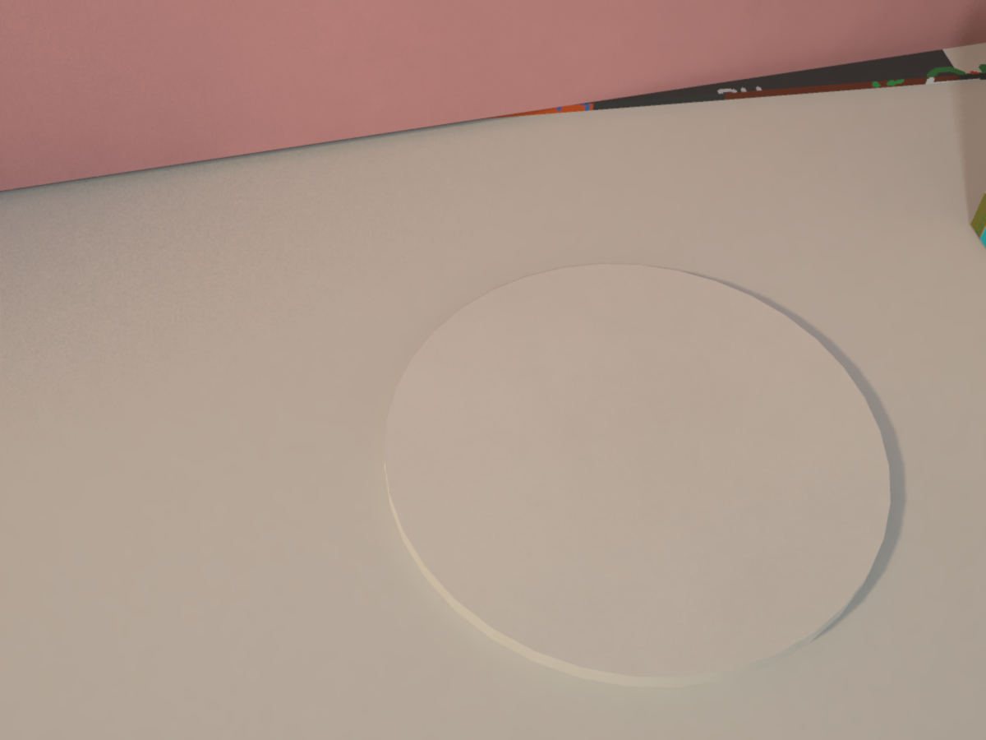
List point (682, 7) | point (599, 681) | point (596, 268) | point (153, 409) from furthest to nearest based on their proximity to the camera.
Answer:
point (682, 7) → point (596, 268) → point (153, 409) → point (599, 681)

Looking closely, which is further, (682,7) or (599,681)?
(682,7)

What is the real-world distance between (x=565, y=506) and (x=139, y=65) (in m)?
0.14

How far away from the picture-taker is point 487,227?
0.29 meters

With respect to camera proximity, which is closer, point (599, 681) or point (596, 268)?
point (599, 681)

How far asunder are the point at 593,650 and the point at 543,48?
0.502 feet

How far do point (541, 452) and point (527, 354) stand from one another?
25 mm

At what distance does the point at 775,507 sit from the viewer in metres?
0.23

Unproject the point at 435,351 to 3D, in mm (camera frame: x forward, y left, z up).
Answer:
(257, 12, 4)

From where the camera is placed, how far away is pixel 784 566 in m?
0.23

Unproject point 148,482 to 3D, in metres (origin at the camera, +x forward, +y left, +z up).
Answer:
(0.238, 0.068, -0.022)

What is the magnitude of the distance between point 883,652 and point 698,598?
35 millimetres

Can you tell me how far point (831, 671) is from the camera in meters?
0.22

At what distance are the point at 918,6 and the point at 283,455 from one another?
0.21 meters

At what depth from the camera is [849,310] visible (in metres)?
0.27

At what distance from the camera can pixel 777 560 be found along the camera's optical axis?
227 millimetres

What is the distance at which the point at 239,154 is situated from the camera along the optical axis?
0.975ft

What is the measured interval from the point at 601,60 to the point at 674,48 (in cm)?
2.0

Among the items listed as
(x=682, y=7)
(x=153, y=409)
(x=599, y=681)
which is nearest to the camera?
(x=599, y=681)

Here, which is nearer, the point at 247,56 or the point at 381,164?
the point at 247,56

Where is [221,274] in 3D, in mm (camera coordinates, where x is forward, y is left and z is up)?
(275, 61, 22)

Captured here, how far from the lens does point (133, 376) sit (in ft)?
0.84

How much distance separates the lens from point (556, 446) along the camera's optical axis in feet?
0.79
